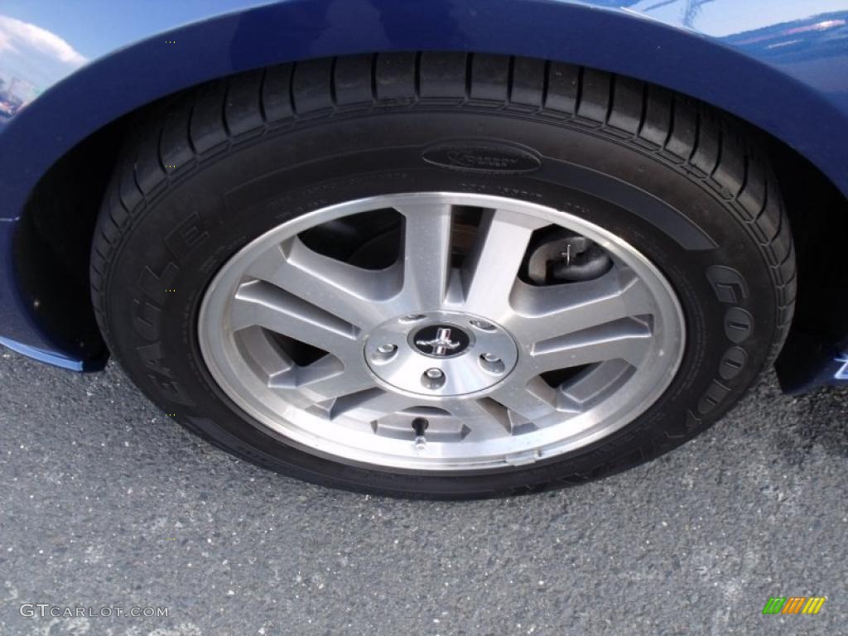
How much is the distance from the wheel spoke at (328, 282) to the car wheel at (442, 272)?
0.4 feet

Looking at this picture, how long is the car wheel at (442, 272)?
2.3 feet

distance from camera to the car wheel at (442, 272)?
4.2 feet

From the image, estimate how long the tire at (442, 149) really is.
2.1 feet

